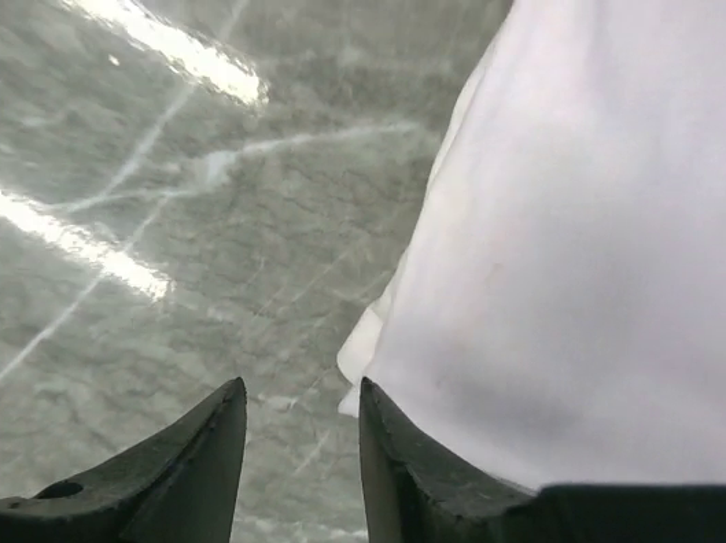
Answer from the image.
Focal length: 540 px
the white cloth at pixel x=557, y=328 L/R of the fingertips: right
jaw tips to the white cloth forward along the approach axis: 41 millimetres
